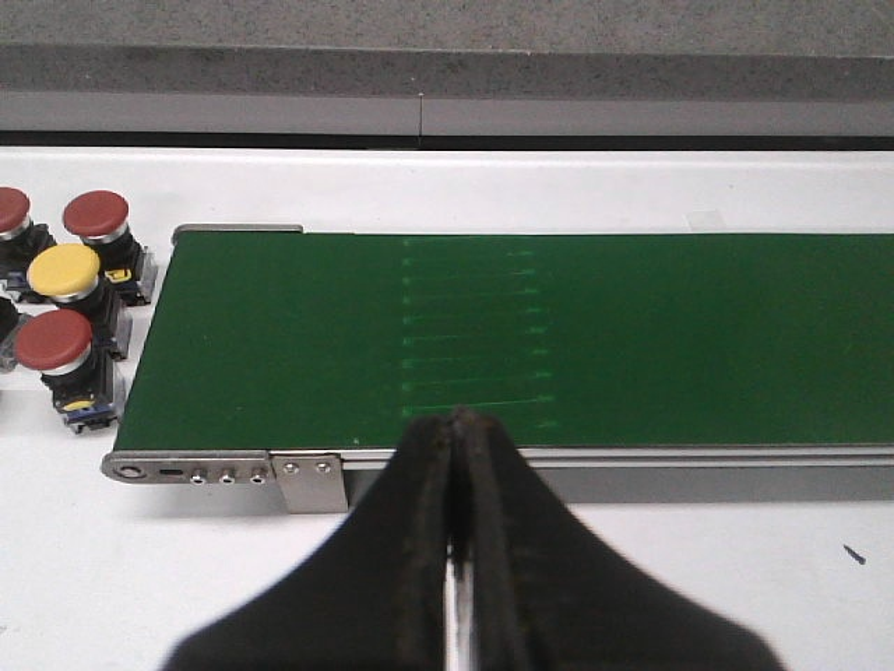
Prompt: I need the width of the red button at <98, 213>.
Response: About 3.7 centimetres.

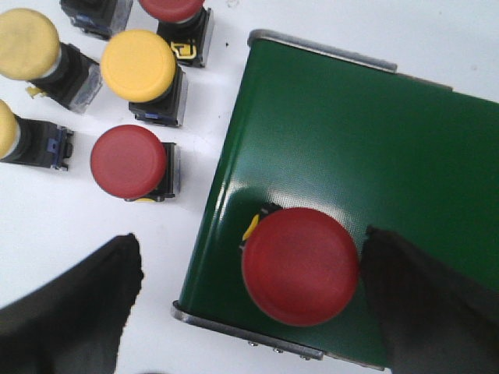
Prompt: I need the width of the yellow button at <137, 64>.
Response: About 3.8 centimetres.

